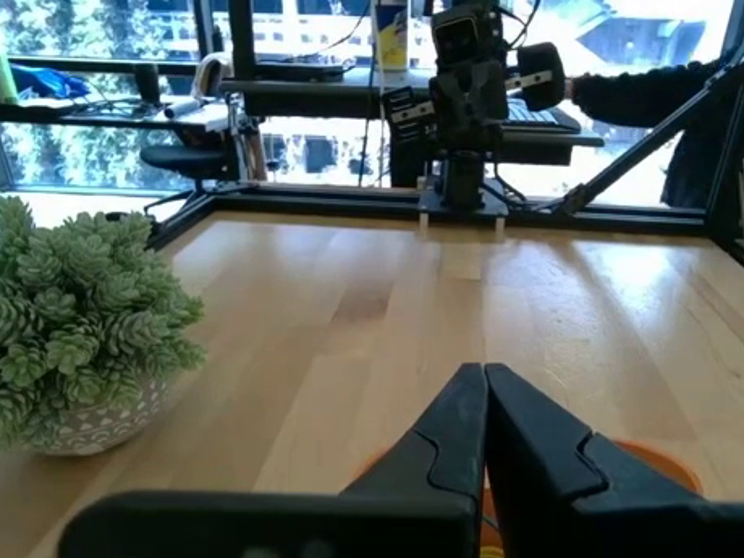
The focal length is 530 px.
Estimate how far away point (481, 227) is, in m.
0.737
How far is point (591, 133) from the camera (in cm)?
106.7
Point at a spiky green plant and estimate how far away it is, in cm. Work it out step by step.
Pixel: (44, 324)
Edges: (50, 230), (50, 442)
Size in the image = 442 - 230 = 212 px
Real size ≈ 11.0 cm
Depth = focal length · real size / size in the image = 530 · 11.0 / 212 = 27.5 cm
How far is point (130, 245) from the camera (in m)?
0.311
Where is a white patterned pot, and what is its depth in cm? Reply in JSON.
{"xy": [97, 427], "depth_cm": 29.4}
